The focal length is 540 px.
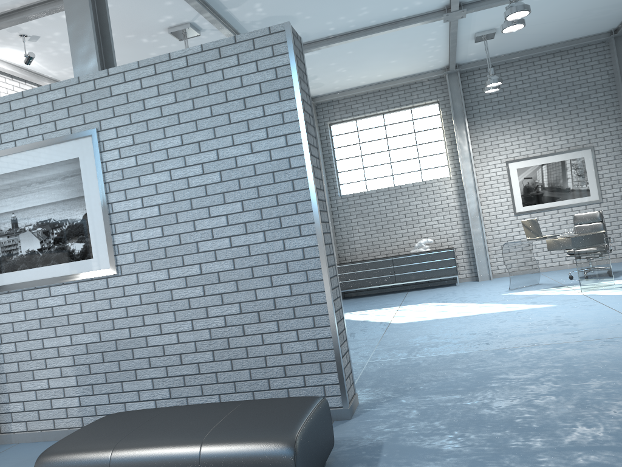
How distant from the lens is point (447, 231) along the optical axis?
10.2 meters

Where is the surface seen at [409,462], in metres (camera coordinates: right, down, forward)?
(0.47, 1.09, 2.56)

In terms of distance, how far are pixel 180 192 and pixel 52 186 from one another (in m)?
0.98

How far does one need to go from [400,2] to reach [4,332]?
19.0 ft

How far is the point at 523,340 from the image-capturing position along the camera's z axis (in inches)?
185

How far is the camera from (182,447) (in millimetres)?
2306

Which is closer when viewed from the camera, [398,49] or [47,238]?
[47,238]

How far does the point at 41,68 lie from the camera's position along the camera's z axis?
7228 millimetres

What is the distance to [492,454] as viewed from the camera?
2.51m

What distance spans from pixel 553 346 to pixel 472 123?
657cm

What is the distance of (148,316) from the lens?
3.64 metres

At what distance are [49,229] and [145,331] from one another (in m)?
1.02

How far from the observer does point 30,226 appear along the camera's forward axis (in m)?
3.84

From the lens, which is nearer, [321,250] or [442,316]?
[321,250]

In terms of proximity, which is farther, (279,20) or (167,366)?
(279,20)

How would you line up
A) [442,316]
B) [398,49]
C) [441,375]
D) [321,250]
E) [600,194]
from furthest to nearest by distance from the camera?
[600,194] → [398,49] → [442,316] → [441,375] → [321,250]

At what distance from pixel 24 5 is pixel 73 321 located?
3704 millimetres

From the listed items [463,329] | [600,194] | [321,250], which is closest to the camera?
[321,250]

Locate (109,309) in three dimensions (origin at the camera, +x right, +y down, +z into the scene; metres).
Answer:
(-1.39, 0.52, 3.71)

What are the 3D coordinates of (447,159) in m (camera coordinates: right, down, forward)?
(2.62, -1.42, 10.37)

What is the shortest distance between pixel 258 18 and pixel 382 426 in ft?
17.5

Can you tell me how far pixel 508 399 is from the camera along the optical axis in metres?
3.24

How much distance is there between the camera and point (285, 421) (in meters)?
2.37
